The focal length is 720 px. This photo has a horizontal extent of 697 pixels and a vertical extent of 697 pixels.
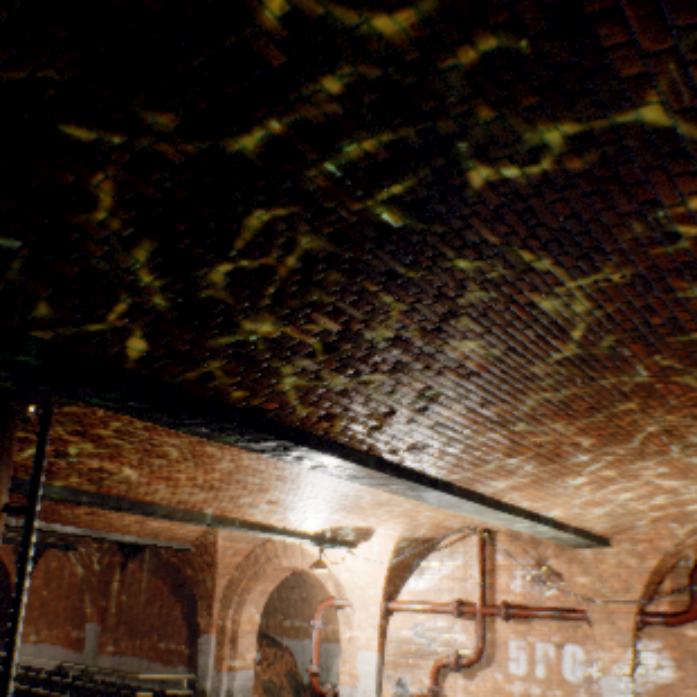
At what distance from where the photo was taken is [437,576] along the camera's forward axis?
14.3m

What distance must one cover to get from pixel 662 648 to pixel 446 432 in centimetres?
799

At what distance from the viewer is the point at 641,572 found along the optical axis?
453 inches

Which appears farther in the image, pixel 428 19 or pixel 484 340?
pixel 484 340

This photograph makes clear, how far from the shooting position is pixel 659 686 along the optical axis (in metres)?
11.4

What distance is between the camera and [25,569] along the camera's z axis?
5.66 meters

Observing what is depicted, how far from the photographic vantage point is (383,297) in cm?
416

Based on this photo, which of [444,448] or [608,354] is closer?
[608,354]

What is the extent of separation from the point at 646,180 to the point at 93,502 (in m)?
8.66

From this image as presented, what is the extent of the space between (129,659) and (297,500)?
1135 cm

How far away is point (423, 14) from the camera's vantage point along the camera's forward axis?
232 cm

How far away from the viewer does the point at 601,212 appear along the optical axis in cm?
328

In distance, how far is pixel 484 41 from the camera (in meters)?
2.40

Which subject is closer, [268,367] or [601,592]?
[268,367]

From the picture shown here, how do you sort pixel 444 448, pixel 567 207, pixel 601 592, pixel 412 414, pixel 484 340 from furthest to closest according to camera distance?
pixel 601 592, pixel 444 448, pixel 412 414, pixel 484 340, pixel 567 207

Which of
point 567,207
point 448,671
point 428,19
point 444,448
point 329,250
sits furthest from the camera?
point 448,671

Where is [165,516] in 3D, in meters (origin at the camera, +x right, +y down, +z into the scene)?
(-2.84, 2.61, 10.73)

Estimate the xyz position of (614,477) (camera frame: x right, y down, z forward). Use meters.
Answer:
(3.02, 1.52, 8.27)

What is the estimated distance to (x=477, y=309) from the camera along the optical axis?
4305 millimetres

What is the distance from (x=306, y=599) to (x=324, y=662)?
1999mm

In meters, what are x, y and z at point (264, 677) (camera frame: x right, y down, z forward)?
(-2.52, 9.90, 20.35)

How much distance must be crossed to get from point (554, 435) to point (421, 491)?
1.52 meters

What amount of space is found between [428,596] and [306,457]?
30.8 feet
